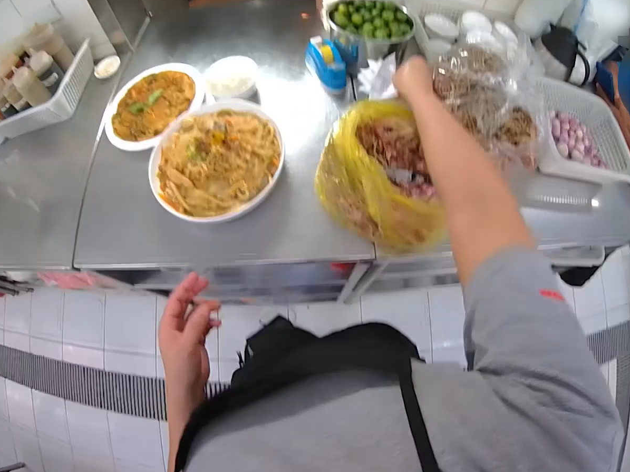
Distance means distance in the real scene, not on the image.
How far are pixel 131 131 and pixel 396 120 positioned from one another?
0.50 m

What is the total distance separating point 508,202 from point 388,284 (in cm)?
92.5

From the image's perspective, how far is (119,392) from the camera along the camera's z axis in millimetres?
1224

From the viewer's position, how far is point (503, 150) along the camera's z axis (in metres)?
0.45

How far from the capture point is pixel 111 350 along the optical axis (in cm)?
126.3

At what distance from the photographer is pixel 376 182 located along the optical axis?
16.41 inches

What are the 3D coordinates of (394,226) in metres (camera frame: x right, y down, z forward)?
(0.110, -0.013, 0.442)

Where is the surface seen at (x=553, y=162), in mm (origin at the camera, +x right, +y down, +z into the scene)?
(456, -140, 485)

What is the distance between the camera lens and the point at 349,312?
1.34 meters

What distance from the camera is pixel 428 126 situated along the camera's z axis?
14.44 inches

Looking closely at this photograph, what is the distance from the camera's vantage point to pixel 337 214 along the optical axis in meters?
0.48

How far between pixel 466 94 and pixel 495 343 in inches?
14.84

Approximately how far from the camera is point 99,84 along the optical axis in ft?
2.07

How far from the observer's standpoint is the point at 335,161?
452mm

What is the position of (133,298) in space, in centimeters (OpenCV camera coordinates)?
(-89.0, 30.5, 139.8)
